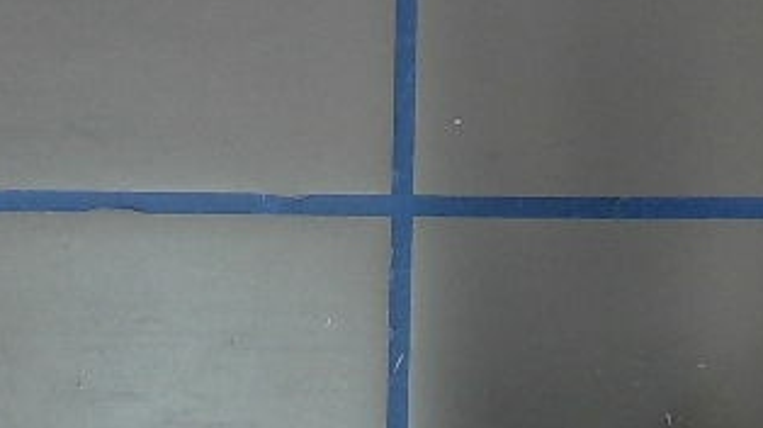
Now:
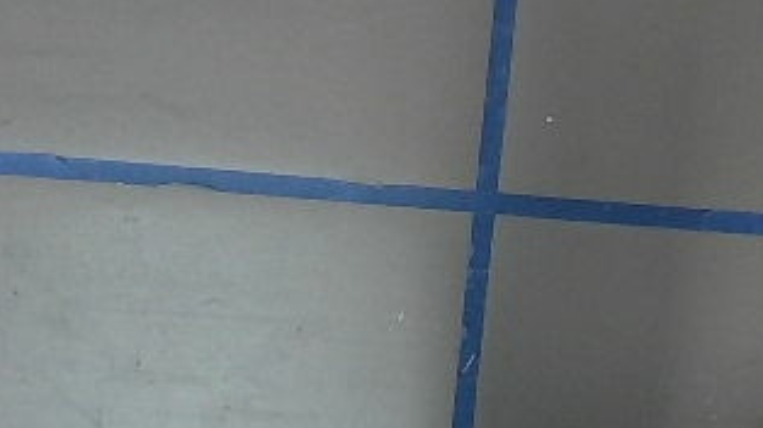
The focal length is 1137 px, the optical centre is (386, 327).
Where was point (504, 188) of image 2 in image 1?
[419, 191]
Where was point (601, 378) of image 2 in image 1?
[528, 368]
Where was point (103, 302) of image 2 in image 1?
[41, 327]
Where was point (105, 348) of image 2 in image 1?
[47, 372]
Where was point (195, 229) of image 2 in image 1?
[125, 251]
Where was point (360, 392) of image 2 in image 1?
[296, 398]
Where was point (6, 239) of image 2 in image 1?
out of view
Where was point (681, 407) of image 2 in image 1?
[609, 392]
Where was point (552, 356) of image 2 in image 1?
[479, 350]
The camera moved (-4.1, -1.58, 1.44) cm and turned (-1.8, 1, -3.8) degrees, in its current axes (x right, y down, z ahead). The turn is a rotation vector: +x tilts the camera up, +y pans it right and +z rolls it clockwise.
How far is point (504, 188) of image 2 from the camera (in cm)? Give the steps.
Match in image 1: (419, 191)
Lens distortion: small
With the camera's turn undone = (419, 191) rotated by (1.8, -1, 3.8) degrees = (409, 157)
Parallax in x = 409 - 504 = -95 px
Pixels from centre = 409 - 386 = 23 px
Depth = (focal length * move right - pixels from centre * move ahead) / parallax = (1137 * (-4.1) - 23 * 1.44) / (-95) = (-4661.7 - 33.12) / (-95) = -4694.82 / (-95) = 49.4 cm
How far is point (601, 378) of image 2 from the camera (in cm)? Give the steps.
Match in image 1: (528, 368)
Lens distortion: small
With the camera's turn undone = (528, 368) rotated by (1.8, -1, 3.8) degrees = (506, 341)
Parallax in x = 506 - 601 = -95 px
Pixels from centre = 506 - 386 = 120 px
Depth = (focal length * move right - pixels from centre * move ahead) / parallax = (1137 * (-4.1) - 120 * 1.44) / (-95) = (-4661.7 - 172.8) / (-95) = -4834.5 / (-95) = 50.9 cm
